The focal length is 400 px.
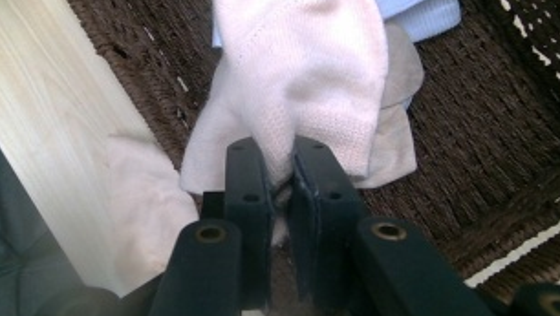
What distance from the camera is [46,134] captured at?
33.2cm

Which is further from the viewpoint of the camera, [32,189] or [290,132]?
[32,189]

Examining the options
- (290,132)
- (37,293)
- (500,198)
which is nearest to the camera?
(290,132)

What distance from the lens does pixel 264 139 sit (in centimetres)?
11.9

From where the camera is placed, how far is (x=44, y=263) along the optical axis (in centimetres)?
45.2

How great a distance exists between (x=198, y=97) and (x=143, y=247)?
0.443 ft

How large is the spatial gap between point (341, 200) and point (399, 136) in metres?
0.23

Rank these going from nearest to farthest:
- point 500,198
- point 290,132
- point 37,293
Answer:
point 290,132 < point 500,198 < point 37,293

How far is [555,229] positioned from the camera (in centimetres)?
28.7

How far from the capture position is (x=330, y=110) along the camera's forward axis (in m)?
0.13

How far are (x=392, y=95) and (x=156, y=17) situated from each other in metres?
0.20

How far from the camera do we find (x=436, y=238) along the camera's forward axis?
1.045 ft

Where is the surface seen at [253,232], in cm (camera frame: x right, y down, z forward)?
(-0.6, 1.5, 8.1)

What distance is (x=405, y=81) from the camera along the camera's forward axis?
11.42 inches

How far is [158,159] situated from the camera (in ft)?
1.08

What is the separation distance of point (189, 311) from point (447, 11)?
31.4 cm

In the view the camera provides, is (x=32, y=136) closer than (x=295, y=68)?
No

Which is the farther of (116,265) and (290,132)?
(116,265)

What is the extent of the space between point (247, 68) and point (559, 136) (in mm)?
287

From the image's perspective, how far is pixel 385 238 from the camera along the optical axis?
0.07 m

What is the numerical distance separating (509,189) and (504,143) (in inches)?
1.36

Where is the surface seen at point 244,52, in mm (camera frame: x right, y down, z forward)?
(-12, -36, 131)

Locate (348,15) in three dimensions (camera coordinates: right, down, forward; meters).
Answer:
(0.024, -0.050, 0.141)
